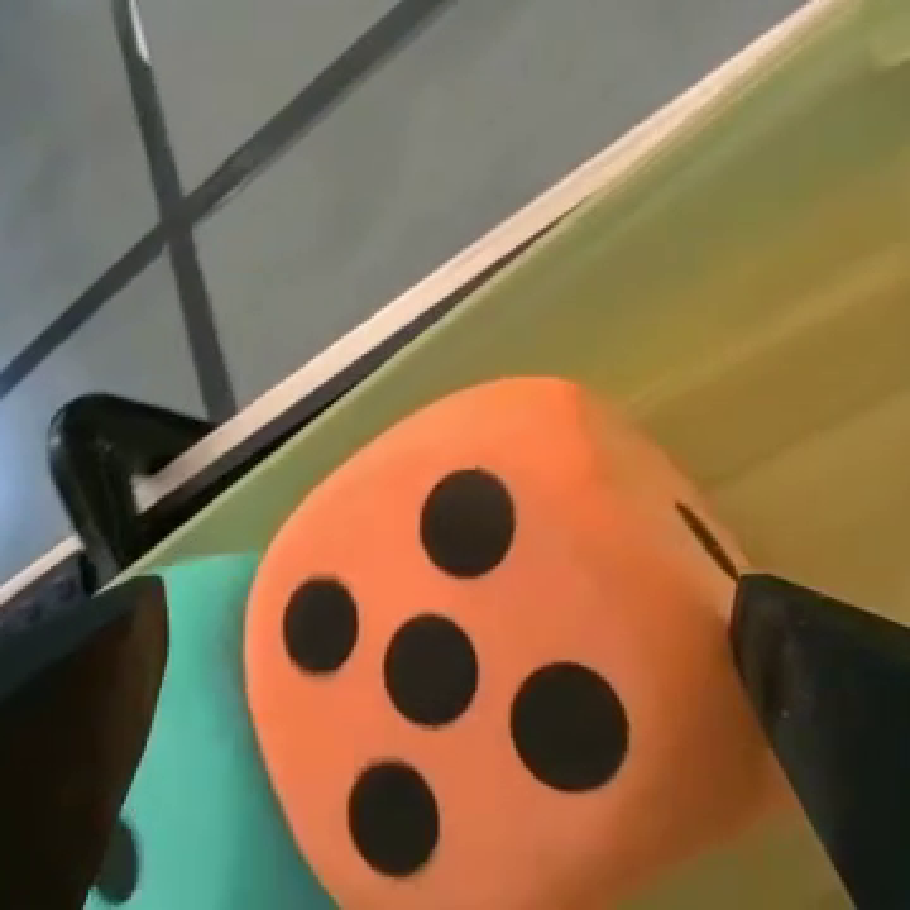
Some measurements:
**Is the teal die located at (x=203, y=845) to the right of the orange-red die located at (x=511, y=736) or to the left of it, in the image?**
Left

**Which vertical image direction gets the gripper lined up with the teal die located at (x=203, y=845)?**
Down

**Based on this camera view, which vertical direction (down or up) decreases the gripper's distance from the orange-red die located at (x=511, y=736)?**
Down

